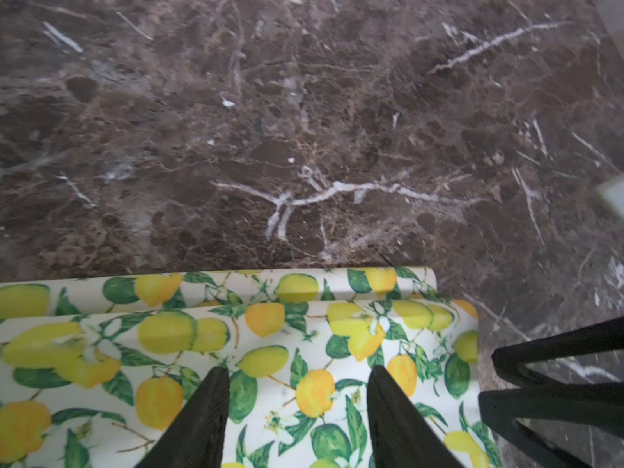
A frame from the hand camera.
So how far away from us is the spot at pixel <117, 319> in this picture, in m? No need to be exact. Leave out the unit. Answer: 0.11
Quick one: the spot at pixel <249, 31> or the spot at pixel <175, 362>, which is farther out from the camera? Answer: spot at pixel <249, 31>
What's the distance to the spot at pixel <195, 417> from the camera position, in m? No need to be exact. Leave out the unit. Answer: 0.07
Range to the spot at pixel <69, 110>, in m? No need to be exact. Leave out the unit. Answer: 0.15
